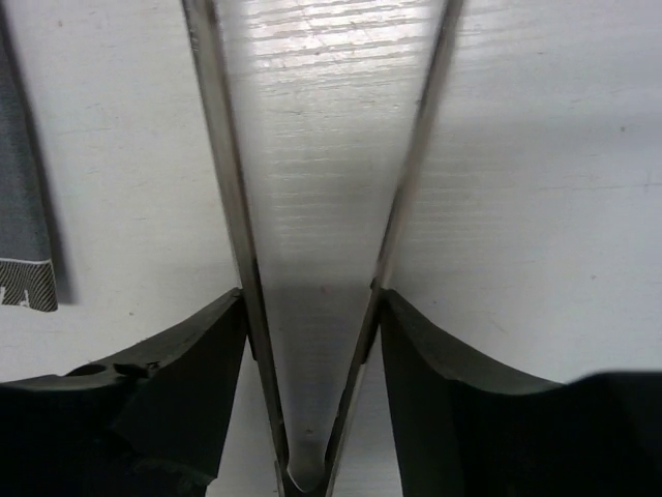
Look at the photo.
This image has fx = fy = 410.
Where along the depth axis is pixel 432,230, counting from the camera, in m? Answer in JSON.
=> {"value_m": 0.140}
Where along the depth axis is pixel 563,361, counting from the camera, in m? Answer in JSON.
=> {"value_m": 0.152}
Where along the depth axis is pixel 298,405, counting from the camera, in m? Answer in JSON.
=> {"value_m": 0.167}
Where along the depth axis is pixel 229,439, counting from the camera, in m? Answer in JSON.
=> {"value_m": 0.175}
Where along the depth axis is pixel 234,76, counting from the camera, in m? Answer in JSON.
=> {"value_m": 0.129}
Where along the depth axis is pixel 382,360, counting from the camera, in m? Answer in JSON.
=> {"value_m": 0.157}
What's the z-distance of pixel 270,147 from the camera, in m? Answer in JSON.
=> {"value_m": 0.135}
